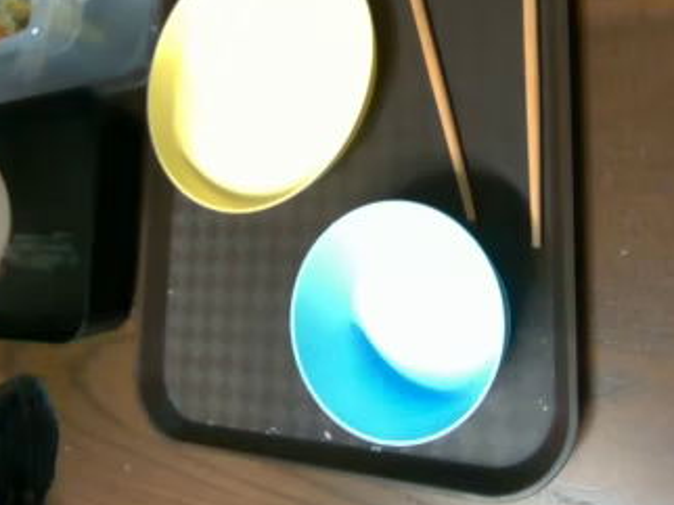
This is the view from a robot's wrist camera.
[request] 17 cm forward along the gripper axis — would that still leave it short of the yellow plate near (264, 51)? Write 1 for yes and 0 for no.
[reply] 1
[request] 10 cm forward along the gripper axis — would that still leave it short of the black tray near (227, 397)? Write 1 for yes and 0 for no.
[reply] 1
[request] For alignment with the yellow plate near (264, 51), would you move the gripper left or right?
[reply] Easy: left.
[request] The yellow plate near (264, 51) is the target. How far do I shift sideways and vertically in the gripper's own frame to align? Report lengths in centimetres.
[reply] The alignment correction needed for the yellow plate near (264, 51) in the gripper frame is 7.8 cm left and 3.9 cm down.
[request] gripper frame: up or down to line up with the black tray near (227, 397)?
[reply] To aim directly at the black tray near (227, 397), the end effector must shift, in its own frame, down.
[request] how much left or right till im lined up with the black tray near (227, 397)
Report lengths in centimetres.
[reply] Roughly 9.8 cm left for the black tray near (227, 397).
